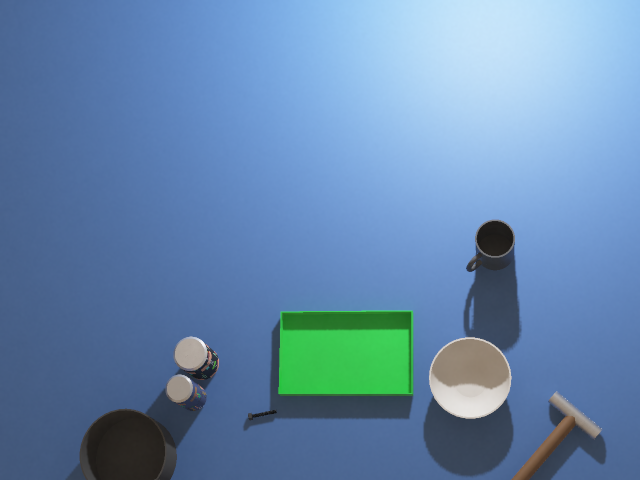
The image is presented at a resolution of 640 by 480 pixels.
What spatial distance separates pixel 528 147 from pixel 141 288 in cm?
83.3

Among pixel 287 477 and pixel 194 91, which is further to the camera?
pixel 194 91

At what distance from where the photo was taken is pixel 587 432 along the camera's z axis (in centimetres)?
249.8

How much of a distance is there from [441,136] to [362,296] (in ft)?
1.20

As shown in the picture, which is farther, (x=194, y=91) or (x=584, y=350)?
(x=194, y=91)

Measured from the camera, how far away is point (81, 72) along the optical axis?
9.323 feet

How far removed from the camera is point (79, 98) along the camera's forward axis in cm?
282.7

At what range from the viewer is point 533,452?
2.52 meters

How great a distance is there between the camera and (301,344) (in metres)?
2.63

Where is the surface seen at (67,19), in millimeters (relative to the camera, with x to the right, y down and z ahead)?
(-546, -477, 2878)

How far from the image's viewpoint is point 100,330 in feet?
8.83

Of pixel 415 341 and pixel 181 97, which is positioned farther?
pixel 181 97

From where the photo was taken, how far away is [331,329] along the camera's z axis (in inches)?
103.47

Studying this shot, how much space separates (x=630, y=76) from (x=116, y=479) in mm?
1303

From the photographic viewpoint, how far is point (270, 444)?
258.9 cm

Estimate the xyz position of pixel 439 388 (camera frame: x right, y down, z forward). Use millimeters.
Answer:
(229, 285, 2553)

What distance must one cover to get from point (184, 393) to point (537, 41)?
3.326ft
